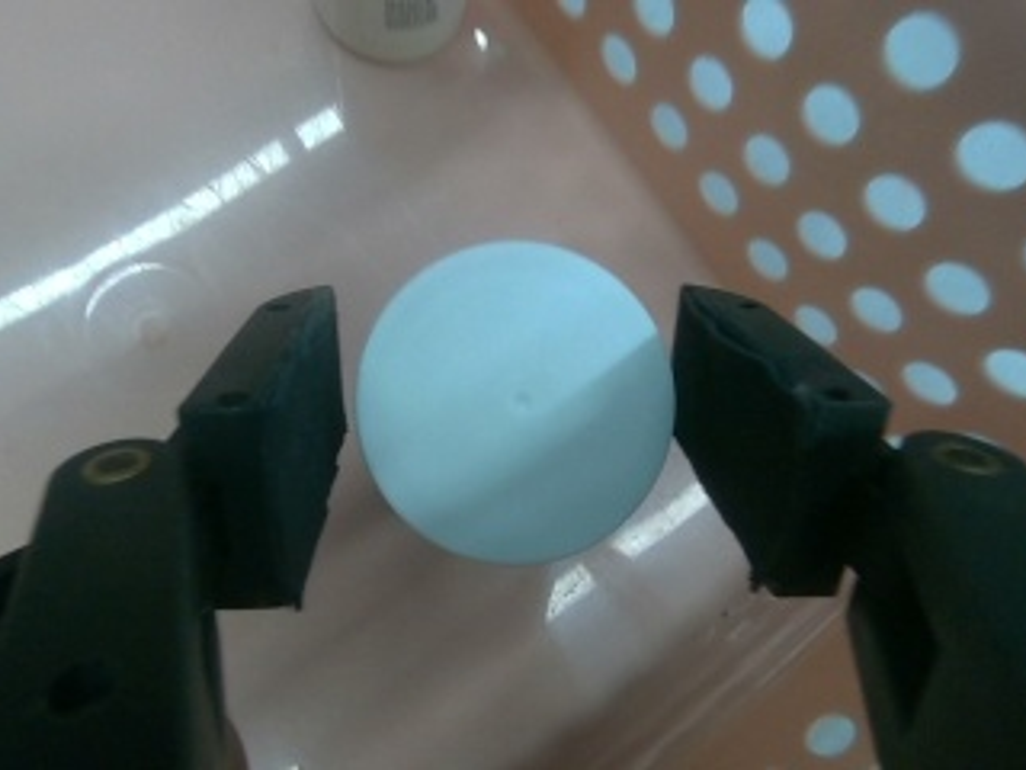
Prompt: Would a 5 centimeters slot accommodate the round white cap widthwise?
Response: yes

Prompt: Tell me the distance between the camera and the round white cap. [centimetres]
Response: About 8.6 centimeters from the camera.

